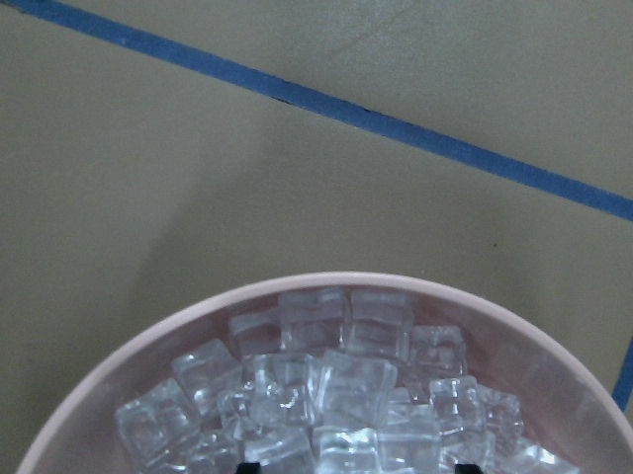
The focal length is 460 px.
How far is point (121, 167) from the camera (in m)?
0.217
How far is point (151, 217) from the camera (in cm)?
21.9
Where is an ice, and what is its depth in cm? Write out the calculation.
Pixel: (208, 370)
Opposite edges: (187, 394), (235, 359)
Size in the image = √((235 − 187)² + (394 − 359)²) = 59 px
Physical size ≈ 2.4 cm
Depth = focal length × physical size / size in the image = 460 × 2.4 / 59 = 18.7 cm
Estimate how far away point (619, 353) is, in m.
0.235
